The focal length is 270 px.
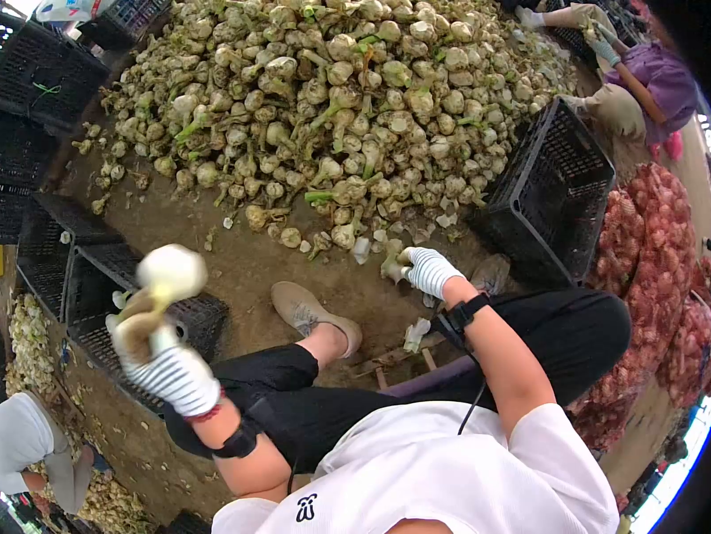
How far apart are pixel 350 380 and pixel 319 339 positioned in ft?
0.672

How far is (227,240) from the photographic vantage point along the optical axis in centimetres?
66.5

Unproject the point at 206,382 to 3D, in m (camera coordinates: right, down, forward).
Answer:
(-0.155, 0.124, 0.241)

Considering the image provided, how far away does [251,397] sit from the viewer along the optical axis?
283 millimetres

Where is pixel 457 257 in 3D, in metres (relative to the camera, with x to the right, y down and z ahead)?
(0.277, -0.025, 0.709)

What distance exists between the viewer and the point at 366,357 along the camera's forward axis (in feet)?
2.280

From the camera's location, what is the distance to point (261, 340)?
0.679 meters

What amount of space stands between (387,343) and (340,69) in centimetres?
63.9

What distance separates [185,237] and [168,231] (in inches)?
2.96

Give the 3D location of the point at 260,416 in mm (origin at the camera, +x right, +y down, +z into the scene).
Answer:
(-113, 187, 289)

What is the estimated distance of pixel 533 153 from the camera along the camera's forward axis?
0.469 m

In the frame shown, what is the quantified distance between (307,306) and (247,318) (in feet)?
0.624

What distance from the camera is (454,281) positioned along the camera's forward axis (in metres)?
0.403

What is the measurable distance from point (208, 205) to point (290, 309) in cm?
37.0

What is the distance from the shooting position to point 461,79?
1.615 ft

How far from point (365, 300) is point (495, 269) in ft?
1.142

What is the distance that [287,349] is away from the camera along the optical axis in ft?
1.621

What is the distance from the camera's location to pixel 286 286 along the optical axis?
0.647 m
